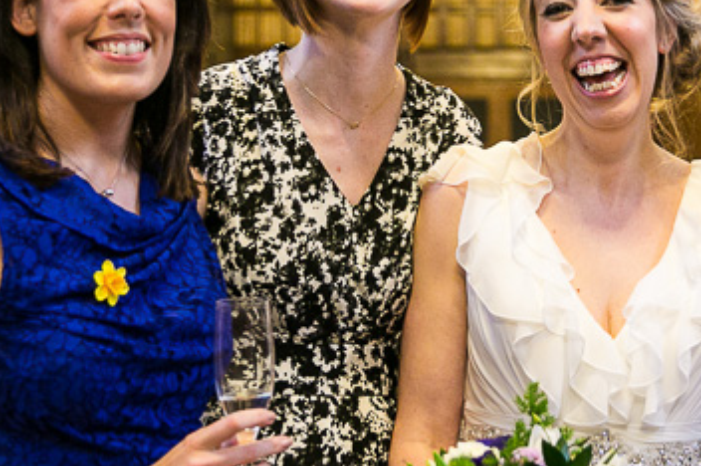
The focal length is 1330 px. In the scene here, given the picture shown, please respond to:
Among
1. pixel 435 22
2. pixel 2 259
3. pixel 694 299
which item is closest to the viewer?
pixel 2 259

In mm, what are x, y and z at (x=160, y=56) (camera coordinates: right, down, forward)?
(-287, -269, 2064)

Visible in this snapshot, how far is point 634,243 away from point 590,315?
19 cm

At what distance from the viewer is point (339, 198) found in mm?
2504

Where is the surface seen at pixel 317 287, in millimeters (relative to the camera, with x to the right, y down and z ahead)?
(-57, 98, 2441)

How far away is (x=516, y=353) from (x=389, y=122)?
56 cm

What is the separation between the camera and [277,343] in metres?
2.43

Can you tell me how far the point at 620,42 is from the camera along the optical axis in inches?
90.0

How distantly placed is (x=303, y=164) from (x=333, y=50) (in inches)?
9.0

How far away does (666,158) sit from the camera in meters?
2.51

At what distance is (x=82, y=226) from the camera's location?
199 cm

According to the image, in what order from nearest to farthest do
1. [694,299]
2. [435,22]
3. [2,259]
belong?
[2,259] → [694,299] → [435,22]

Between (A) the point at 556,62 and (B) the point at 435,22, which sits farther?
(B) the point at 435,22

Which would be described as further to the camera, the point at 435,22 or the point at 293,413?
the point at 435,22

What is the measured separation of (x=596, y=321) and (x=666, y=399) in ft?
0.59

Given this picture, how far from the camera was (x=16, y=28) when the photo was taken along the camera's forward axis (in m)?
2.06

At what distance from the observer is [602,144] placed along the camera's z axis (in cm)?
240

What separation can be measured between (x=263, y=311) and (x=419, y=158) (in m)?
0.76

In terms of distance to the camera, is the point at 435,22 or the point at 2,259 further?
the point at 435,22

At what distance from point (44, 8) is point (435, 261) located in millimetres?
804

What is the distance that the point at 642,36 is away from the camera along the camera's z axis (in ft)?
7.50

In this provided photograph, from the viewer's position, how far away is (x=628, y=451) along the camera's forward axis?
2.31 meters

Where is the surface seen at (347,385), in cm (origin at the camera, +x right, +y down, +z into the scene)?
(0, 27, 244)
